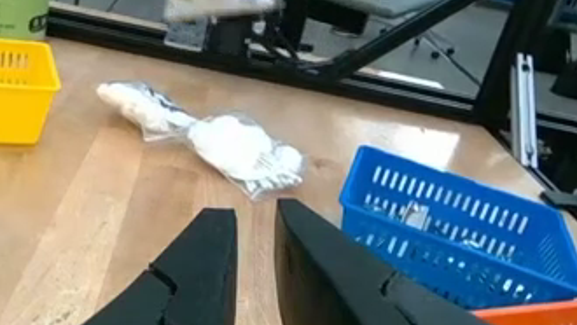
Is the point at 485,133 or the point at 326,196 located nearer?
the point at 326,196

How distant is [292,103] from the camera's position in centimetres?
69.2

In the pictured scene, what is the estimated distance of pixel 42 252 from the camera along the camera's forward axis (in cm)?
34.2

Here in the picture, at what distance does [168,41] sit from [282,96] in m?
0.171

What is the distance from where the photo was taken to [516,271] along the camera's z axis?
371 mm

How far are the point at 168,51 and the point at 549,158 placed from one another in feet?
1.742

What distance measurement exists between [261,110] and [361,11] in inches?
21.17

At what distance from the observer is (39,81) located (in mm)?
481

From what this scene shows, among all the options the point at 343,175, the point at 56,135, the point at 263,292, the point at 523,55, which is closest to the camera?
the point at 263,292

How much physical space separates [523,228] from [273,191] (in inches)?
7.60

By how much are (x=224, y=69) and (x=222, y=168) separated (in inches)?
10.57

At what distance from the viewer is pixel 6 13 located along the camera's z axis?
0.594m

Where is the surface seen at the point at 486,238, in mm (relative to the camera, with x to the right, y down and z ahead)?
(151, 58, 473)

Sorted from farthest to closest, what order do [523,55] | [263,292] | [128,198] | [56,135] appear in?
[523,55], [56,135], [128,198], [263,292]

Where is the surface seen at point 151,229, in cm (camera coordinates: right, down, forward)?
(-9.8, 4.8, 39.5)

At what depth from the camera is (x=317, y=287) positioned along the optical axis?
81 mm

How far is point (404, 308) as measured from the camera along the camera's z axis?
0.069 m

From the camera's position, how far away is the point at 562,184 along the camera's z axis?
83.9 cm

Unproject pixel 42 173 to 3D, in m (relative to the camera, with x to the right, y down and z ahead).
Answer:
(-0.190, 0.009, 0.417)

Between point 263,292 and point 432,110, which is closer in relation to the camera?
point 263,292

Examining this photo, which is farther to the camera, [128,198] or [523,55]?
[523,55]

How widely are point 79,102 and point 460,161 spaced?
16.59 inches

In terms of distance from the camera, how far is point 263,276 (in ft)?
1.265
